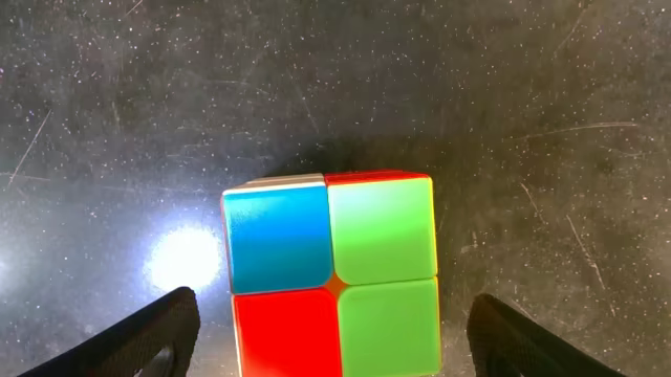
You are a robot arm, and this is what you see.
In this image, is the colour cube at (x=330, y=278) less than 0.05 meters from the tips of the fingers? Yes
